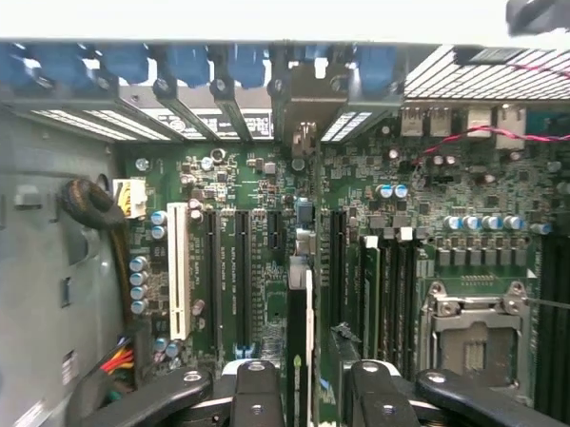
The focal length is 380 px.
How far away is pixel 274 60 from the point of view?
5.04 inches

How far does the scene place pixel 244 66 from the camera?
12.1cm

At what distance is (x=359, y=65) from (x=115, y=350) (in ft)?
0.654

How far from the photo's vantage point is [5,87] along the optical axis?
5.17 inches

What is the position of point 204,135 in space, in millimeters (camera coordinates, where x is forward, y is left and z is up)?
(223, 48, 46)

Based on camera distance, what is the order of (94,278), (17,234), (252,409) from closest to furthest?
(252,409), (17,234), (94,278)

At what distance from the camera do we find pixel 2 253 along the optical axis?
0.472 ft

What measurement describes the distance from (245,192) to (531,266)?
0.654 ft

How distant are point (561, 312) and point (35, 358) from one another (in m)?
0.311

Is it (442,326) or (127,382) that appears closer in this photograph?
(127,382)

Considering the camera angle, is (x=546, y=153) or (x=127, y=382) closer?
(x=127, y=382)

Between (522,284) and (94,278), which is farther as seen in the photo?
(522,284)

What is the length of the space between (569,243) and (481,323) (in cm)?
8.0

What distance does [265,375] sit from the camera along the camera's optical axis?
10.3 centimetres

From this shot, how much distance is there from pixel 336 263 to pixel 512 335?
0.131m

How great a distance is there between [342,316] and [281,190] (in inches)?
3.58

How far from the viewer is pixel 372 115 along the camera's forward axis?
154 millimetres

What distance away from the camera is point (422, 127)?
230mm

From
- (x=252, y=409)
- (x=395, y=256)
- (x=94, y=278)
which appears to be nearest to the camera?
(x=252, y=409)

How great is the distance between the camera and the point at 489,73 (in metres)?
0.161

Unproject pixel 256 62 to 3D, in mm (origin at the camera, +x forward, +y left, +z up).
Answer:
(121, 9, 49)

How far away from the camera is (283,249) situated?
245 mm

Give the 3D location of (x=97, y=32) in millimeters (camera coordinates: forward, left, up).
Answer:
(91, 45, 44)
